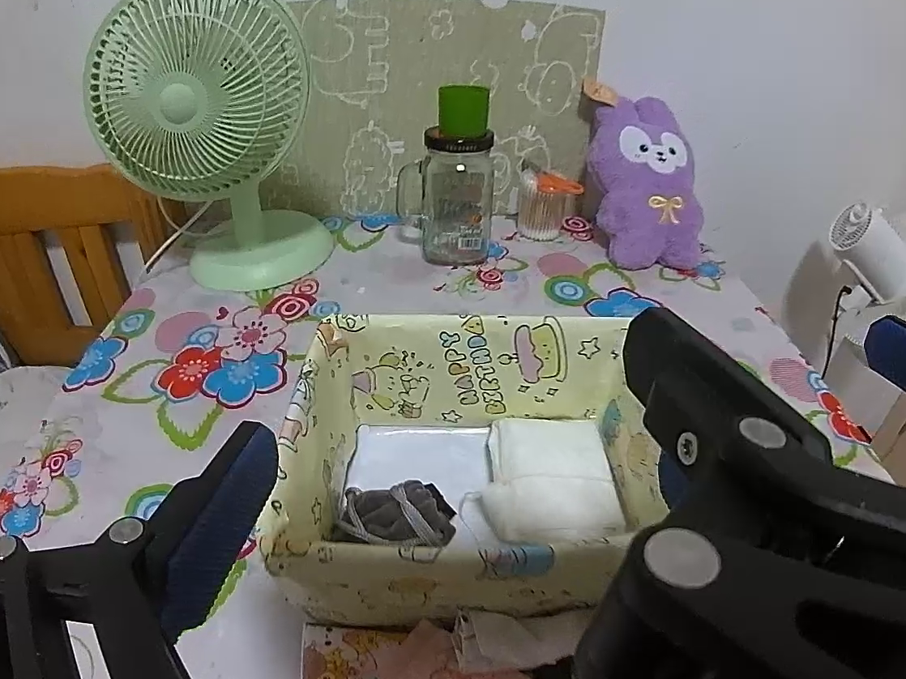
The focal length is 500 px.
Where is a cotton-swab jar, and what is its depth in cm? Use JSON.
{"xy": [546, 206], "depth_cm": 56.8}
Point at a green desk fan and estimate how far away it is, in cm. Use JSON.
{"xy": [198, 121], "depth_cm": 34.3}
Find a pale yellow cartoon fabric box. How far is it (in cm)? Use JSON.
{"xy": [380, 348], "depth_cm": 28.8}
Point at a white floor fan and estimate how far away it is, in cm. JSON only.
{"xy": [891, 266], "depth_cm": 53.9}
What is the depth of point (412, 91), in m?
0.566
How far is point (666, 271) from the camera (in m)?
0.540
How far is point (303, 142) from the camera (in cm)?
58.5
